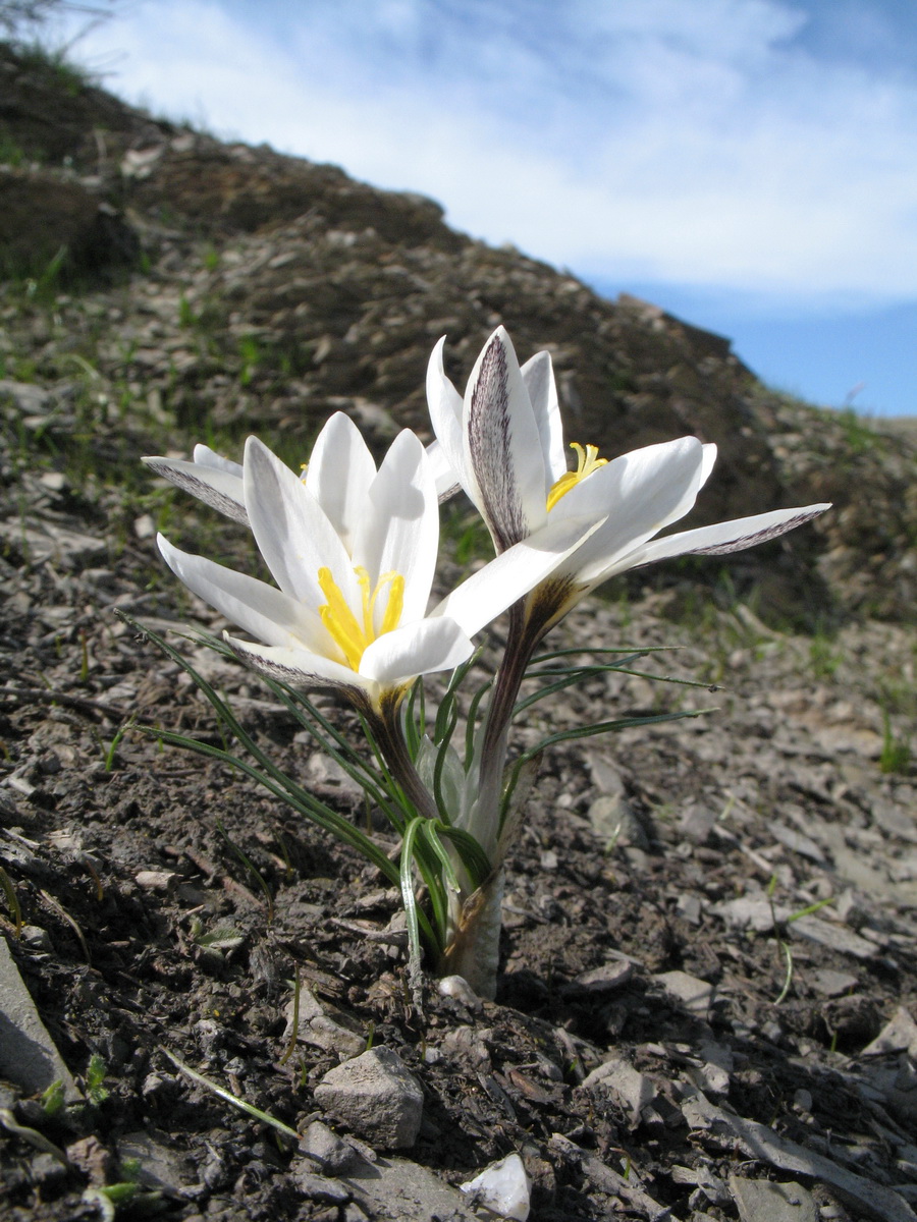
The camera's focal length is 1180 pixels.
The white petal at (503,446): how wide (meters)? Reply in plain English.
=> The breadth of the white petal at (503,446) is about 0.011 m.
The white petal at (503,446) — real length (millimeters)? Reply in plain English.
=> From one end to the other, the white petal at (503,446) is roughly 29 mm.
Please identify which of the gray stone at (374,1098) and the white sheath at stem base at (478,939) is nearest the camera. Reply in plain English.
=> Between the gray stone at (374,1098) and the white sheath at stem base at (478,939), the lens is nearest to the gray stone.
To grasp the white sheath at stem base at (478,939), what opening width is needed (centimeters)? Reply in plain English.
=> The white sheath at stem base at (478,939) is approximately 0.7 cm in width.
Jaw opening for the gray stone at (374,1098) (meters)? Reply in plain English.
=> The gray stone at (374,1098) is approximately 0.015 m in width.
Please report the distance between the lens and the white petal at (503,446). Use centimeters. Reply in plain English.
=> The white petal at (503,446) sits 16.3 cm from the camera.
